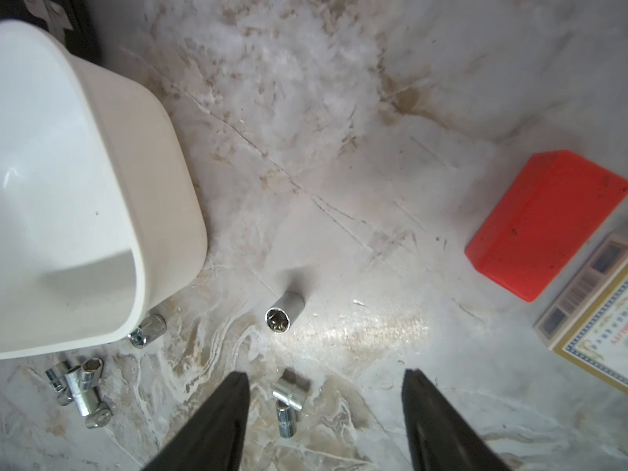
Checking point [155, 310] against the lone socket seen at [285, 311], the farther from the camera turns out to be point [155, 310].
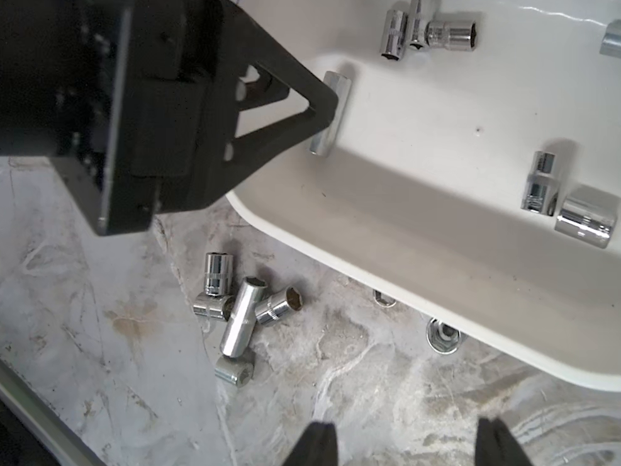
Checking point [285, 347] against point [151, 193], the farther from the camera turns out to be point [285, 347].
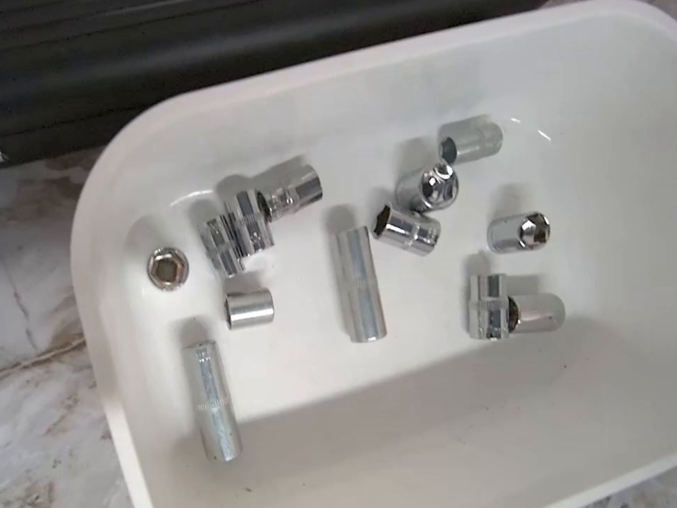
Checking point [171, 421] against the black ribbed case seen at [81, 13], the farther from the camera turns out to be point [171, 421].
